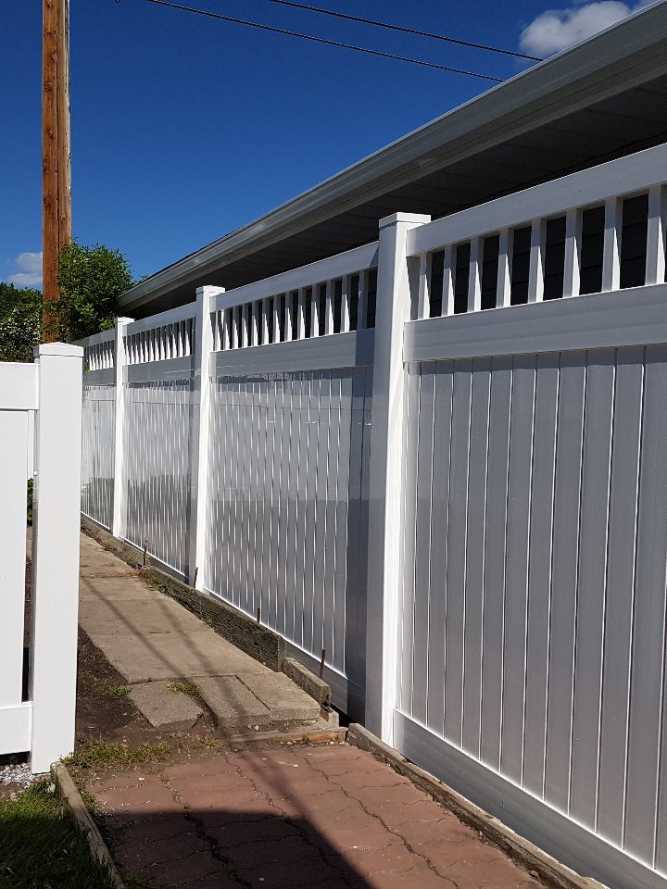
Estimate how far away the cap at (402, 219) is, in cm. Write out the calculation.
Endpoints: (378, 223), (431, 217)
True span ≈ 18.9 cm
Span in the image = √((431 − 378)² + (223 − 217)²) = 53 px
Focal length ≈ 890 px
Depth = focal length × true span / span in the image = 890 × 18.9 / 53 = 317.4 cm
